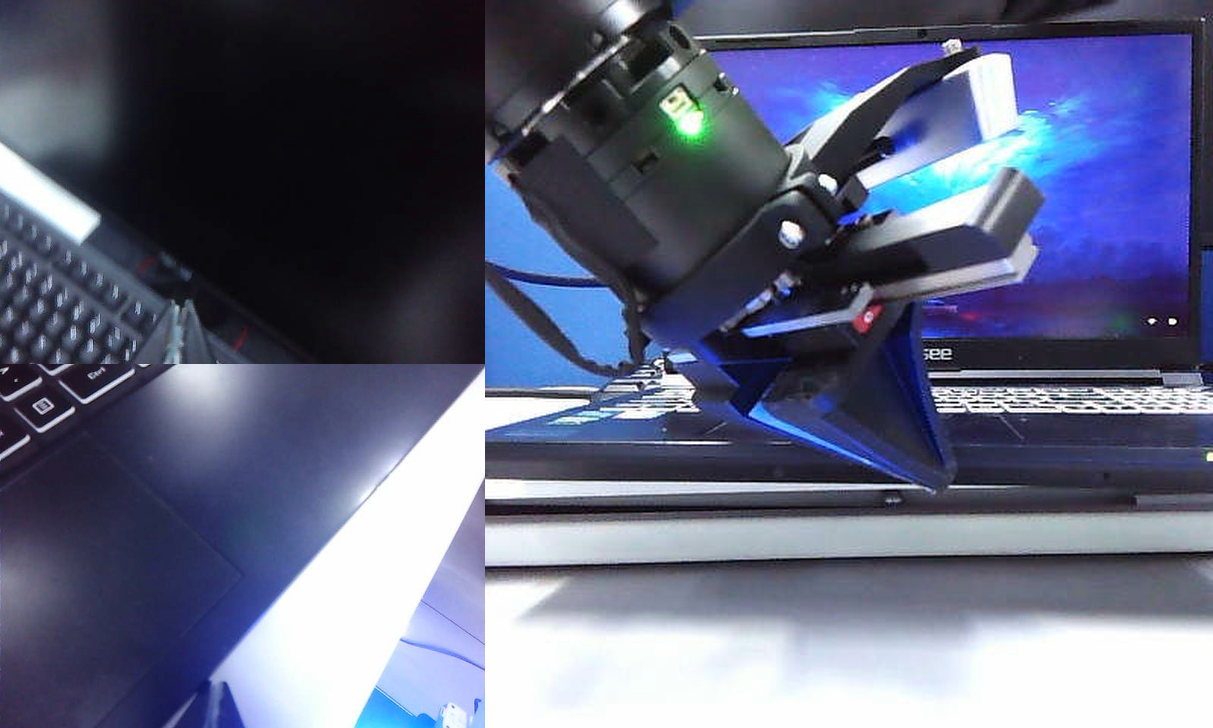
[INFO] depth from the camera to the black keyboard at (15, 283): 353 millimeters.
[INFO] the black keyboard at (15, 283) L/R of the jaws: Left.
